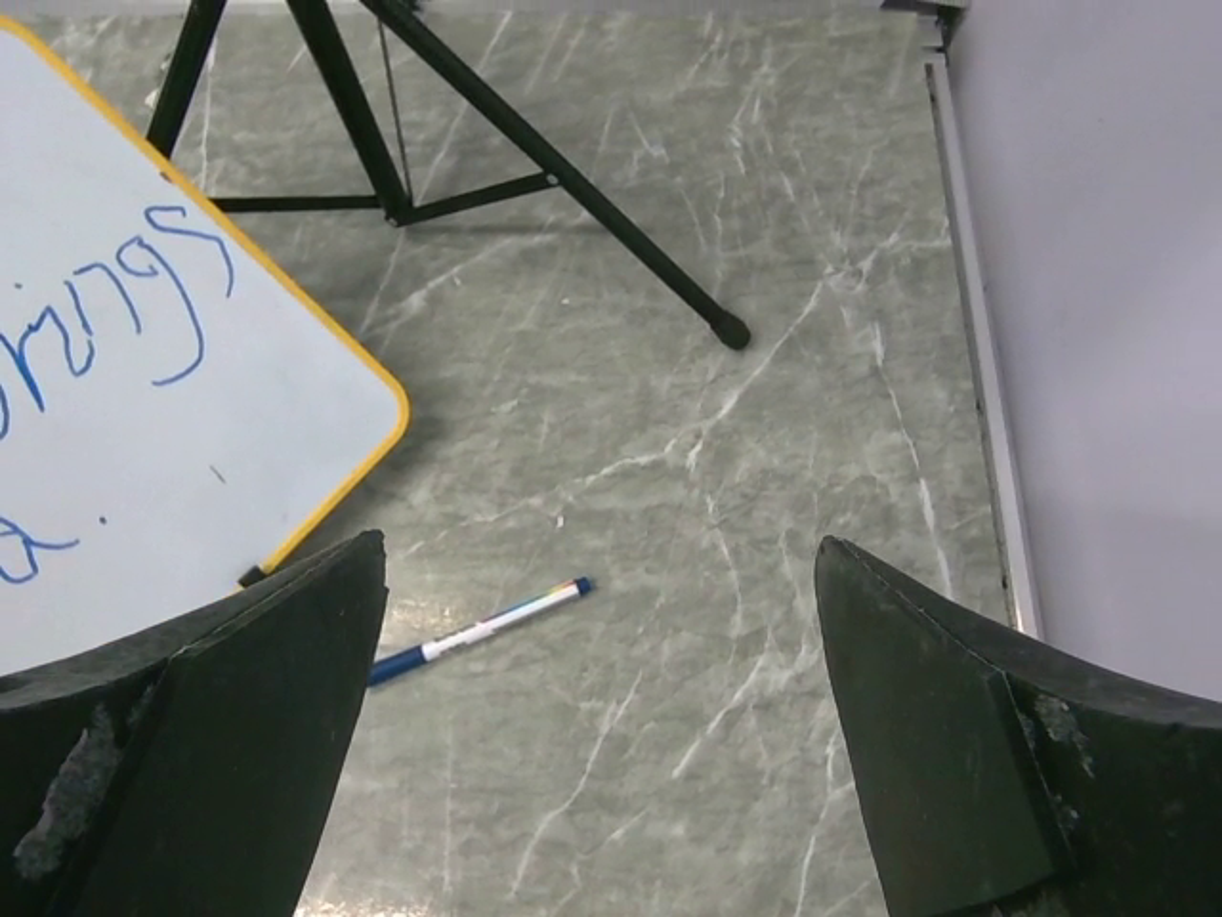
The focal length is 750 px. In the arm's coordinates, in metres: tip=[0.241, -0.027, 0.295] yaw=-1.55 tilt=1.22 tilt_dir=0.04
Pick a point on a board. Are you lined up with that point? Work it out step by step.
Board: pixel (193, 411)
Spot straight below the gripper: (644, 666)
Error right in the picture: about -0.236 m
Error up in the picture: about 0.123 m
Picture right, in the arm's axes = (cos(yaw), sin(yaw)) = (cos(-1.55), sin(-1.55)) = (0.021, -1.000)
Picture up, in the arm's axes = (-sin(yaw), cos(yaw)) = (1.000, 0.021)
Move = error right * picture right + error up * picture up = -0.236 * (0.021, -1.000) + 0.123 * (1.000, 0.021) = (0.118, 0.239) m
Target = tip + move = (0.241, -0.027) + (0.118, 0.239) = (0.359, 0.212) m
Length of the move = sqrt(0.118^2 + 0.239^2) = 0.267 m
Lined up (within 0.02 m)? 0.267 >= 0.02, so no
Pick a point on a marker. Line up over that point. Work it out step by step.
Marker: pixel (392, 667)
Spot straight below the gripper: (644, 666)
Error right in the picture: about -0.140 m
Error up in the picture: about -0.002 m
Picture right, in the arm's axes = (cos(yaw), sin(yaw)) = (cos(-1.55), sin(-1.55)) = (0.021, -1.000)
Picture up, in the arm's axes = (-sin(yaw), cos(yaw)) = (1.000, 0.021)
Move = error right * picture right + error up * picture up = -0.140 * (0.021, -1.000) + (-0.002) * (1.000, 0.021) = (-0.005, 0.140) m
Target = tip + move = (0.241, -0.027) + (-0.005, 0.140) = (0.236, 0.113) m
Length of the move = sqrt((-0.005)^2 + 0.140^2) = 0.140 m
Lined up to begin with (within 0.02 m)? 0.140 >= 0.02, so no
